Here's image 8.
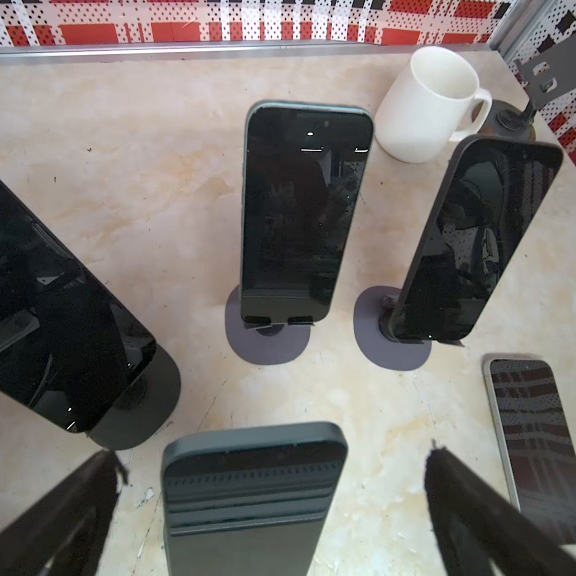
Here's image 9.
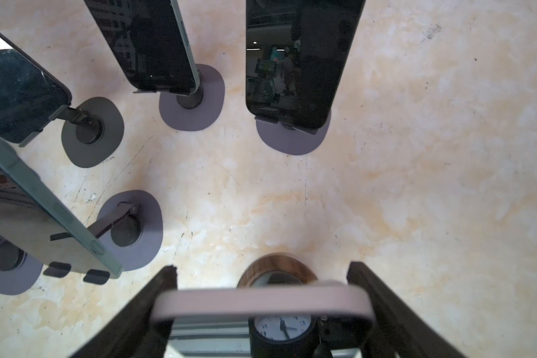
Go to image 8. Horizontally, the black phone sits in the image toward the right.
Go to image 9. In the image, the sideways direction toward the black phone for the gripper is left.
